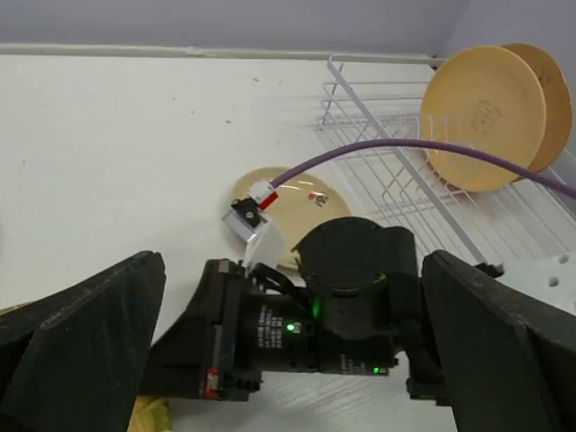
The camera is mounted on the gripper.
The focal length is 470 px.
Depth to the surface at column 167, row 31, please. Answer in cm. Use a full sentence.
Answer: The picture puts the surface at column 167, row 31 at a depth of 69.9 centimeters.
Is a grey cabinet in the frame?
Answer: No.
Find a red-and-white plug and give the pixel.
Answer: column 265, row 199
